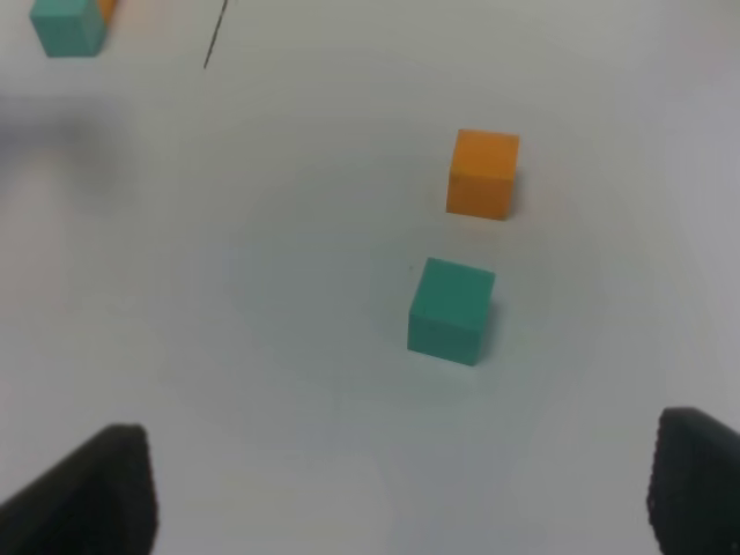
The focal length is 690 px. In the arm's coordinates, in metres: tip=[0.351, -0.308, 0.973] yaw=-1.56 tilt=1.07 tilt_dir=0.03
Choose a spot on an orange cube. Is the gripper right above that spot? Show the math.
Orange cube: pixel (483, 174)
Where the gripper would land: below the image
Gap right in the image ~ 0.064 m
Gap up in the image ~ 0.275 m
Image right, in the arm's axes = (cos(yaw), sin(yaw)) = (cos(-1.56), sin(-1.56)) = (0.011, -1.000)
Image up, in the arm's axes = (-sin(yaw), cos(yaw)) = (1.000, 0.011)
Move = gap right * image right + gap up * image up = 0.064 * (0.011, -1.000) + 0.275 * (1.000, 0.011) = (0.276, -0.061) m
New position = tip + move = (0.351, -0.308) + (0.276, -0.061) = (0.627, -0.369) m
Length of the move = sqrt(0.276**2 + (-0.061)**2) = 0.283 m
Lined up (within 0.02 m)? 0.283 >= 0.02, so no
